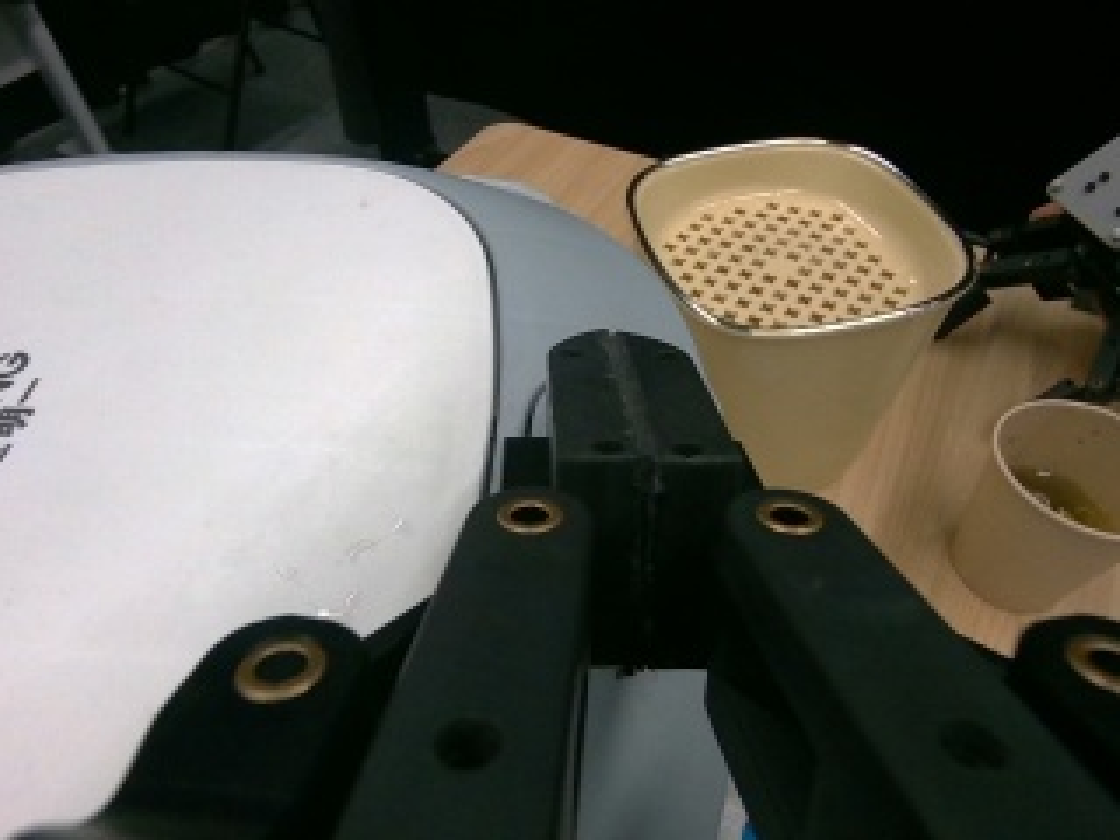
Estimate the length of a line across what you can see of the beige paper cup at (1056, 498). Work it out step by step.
True size: about 7.5 cm
Edge pixels: (1006, 413), (1100, 572)
Apparent size = sqrt((1100 - 1006)^2 + (572 - 413)^2) = 185 px
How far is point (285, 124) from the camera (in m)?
1.961
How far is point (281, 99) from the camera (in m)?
2.050
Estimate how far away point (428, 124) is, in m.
1.662
